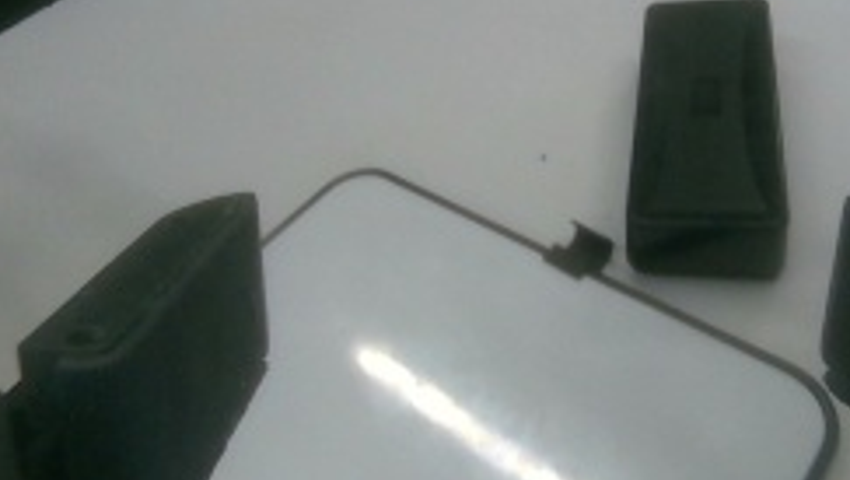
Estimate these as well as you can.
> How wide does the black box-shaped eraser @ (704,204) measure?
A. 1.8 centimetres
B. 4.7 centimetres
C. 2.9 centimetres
B. 4.7 centimetres
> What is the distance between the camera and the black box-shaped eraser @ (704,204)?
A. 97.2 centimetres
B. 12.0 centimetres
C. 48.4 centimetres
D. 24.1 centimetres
D. 24.1 centimetres
